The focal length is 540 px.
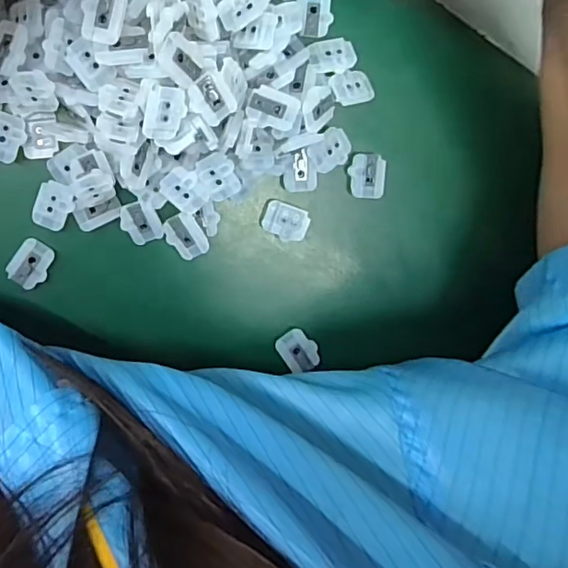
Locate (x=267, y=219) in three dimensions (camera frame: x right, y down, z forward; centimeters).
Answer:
(-1.0, -3.2, 26.4)

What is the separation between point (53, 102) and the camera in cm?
19.9

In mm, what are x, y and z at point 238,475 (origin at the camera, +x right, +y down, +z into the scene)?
(-18, 59, 193)

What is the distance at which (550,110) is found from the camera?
240 millimetres

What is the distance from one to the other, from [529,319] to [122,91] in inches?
7.85

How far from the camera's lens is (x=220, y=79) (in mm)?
206

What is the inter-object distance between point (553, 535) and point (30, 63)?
248 mm

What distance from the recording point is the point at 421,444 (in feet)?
0.778

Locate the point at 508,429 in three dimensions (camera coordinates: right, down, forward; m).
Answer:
(0.076, 0.048, 0.237)

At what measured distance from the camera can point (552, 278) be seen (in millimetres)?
265

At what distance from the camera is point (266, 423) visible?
215 mm

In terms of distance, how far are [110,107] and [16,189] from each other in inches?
2.65

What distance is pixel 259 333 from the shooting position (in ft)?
0.930

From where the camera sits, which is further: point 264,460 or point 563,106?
point 563,106

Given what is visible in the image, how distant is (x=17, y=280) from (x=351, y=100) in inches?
6.87

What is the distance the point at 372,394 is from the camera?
24.9cm

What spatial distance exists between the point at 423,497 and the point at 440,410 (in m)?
0.031

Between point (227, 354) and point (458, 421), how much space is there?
0.098 meters

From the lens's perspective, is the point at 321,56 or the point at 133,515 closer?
the point at 133,515

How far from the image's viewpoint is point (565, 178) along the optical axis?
0.829 feet
